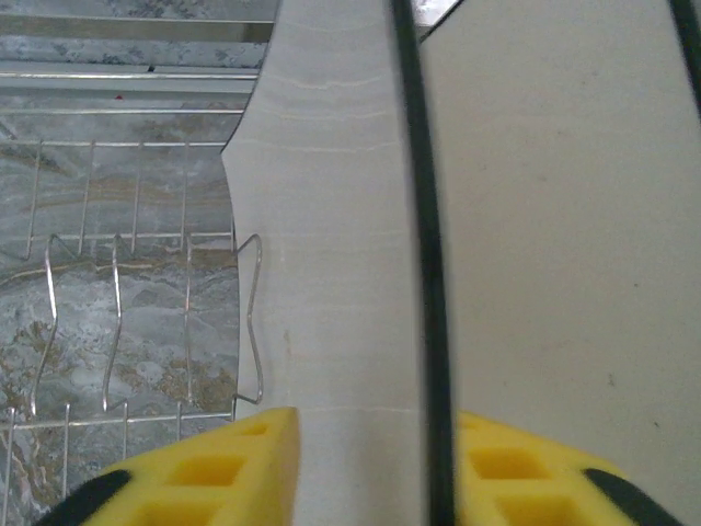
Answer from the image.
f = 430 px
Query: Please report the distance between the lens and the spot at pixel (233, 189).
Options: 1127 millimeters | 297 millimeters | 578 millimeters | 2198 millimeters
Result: 297 millimeters
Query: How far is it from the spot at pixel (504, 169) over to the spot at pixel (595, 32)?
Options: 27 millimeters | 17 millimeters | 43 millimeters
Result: 43 millimeters
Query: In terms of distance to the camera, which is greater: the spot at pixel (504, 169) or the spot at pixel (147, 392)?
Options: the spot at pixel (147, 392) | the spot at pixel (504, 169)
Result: the spot at pixel (147, 392)
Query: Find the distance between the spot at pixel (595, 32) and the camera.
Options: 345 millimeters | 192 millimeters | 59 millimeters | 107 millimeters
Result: 107 millimeters
